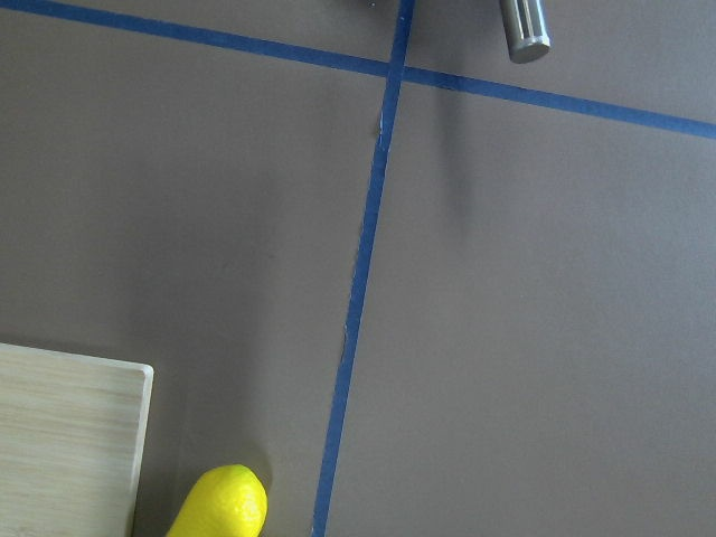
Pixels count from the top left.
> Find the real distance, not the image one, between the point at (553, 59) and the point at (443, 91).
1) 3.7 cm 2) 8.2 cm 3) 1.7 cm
2) 8.2 cm
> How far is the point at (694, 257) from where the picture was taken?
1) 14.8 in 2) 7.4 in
1) 14.8 in
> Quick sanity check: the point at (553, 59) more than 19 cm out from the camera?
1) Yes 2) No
1) Yes
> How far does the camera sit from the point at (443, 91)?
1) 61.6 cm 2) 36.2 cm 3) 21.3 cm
2) 36.2 cm
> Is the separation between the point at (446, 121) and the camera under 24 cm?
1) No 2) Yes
1) No
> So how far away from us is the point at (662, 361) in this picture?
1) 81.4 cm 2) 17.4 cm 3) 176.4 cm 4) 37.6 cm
4) 37.6 cm
